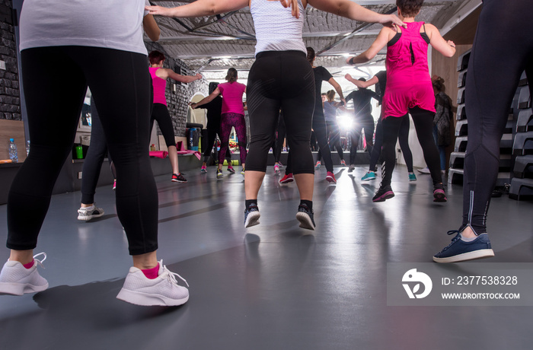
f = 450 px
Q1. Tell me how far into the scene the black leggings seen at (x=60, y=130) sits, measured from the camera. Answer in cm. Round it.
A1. 163 centimetres

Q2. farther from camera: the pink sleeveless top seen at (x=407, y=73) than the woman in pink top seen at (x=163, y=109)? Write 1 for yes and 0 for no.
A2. 0

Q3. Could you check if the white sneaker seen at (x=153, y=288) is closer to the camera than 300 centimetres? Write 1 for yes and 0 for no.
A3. 1

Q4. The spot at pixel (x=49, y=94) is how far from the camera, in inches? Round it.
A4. 62 inches

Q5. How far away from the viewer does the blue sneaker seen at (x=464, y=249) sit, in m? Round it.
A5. 1.83 metres

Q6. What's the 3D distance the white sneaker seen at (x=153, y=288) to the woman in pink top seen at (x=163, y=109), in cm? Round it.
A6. 345 centimetres

